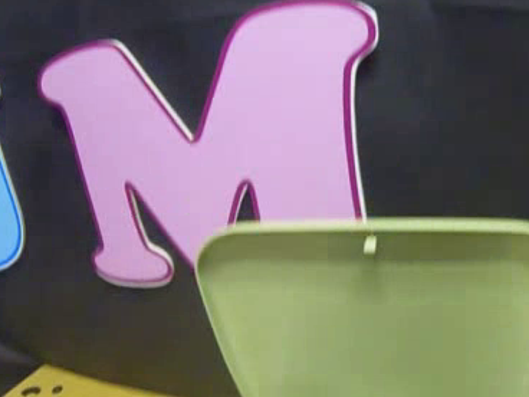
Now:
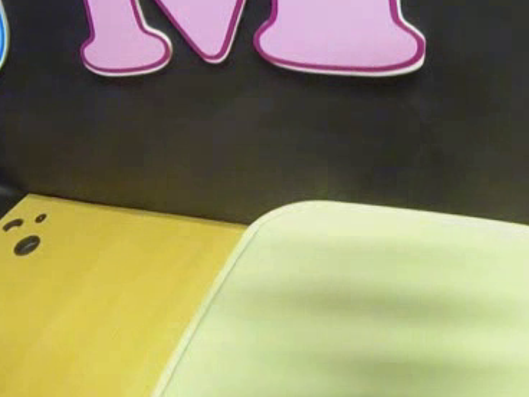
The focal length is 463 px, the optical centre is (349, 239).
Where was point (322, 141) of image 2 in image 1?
hidden
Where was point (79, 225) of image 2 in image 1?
out of view
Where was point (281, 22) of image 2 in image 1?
hidden
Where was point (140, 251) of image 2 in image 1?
out of view
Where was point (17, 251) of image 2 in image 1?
out of view
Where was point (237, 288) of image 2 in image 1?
out of view
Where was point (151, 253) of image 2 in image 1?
out of view
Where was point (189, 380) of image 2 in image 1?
out of view
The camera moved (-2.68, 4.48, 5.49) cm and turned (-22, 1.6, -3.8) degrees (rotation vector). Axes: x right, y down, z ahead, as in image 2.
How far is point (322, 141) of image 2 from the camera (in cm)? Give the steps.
In image 1: hidden, so can't triangulate
Depth by eye ≈ 46.5 cm
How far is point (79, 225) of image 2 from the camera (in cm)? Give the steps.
In image 1: out of view, so can't triangulate
Depth by eye ≈ 69.9 cm
